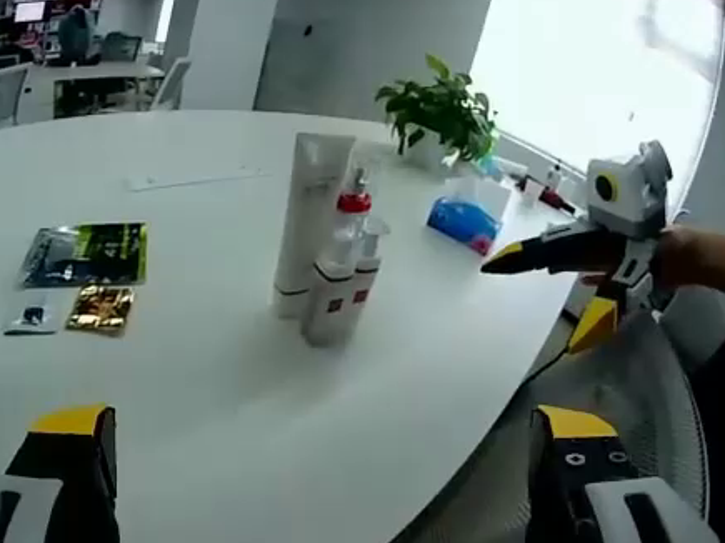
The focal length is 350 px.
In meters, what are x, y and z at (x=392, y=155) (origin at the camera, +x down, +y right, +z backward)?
(-0.376, 0.103, -1.107)

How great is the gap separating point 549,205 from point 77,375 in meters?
1.554

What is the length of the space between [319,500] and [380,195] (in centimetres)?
62.6

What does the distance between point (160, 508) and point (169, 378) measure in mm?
113

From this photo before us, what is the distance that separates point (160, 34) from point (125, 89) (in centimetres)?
298.7

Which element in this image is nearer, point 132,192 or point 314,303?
point 314,303

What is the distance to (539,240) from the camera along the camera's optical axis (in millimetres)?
316

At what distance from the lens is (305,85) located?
3234 millimetres

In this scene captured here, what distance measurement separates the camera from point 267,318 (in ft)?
1.137

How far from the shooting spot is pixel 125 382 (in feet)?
0.748

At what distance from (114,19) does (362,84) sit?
4.638m

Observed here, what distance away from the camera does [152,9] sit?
12.687 ft

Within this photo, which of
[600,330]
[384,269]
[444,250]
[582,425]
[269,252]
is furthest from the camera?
[444,250]

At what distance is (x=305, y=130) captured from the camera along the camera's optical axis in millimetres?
1099

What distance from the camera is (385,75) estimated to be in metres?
2.684

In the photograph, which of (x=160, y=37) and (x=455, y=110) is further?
(x=160, y=37)

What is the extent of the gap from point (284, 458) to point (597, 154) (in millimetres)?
2493

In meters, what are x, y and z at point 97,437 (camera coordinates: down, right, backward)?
(0.051, -0.076, -0.073)

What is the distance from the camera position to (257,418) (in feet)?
0.826

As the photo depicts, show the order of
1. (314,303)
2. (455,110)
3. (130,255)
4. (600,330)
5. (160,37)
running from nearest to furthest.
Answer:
(600,330) < (314,303) < (130,255) < (455,110) < (160,37)

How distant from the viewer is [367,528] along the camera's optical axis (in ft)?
0.661

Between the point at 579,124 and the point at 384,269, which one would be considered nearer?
the point at 384,269

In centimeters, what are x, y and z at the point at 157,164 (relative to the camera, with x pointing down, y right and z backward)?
(-20.6, -39.2, -57.5)
